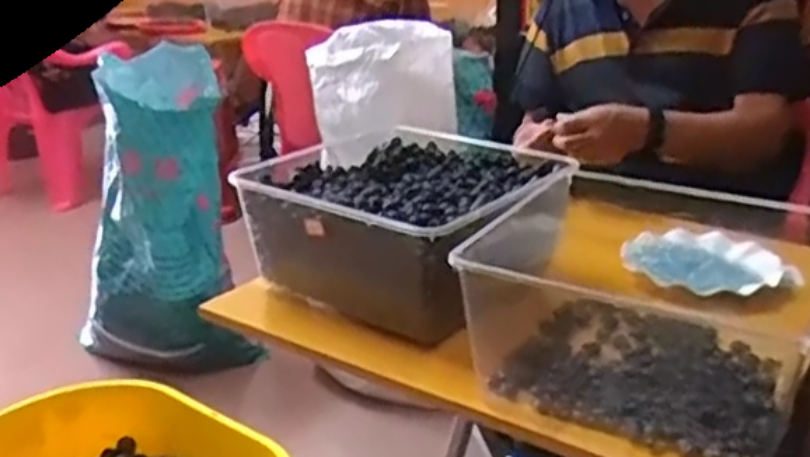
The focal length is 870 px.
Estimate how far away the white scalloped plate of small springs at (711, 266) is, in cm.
105.6
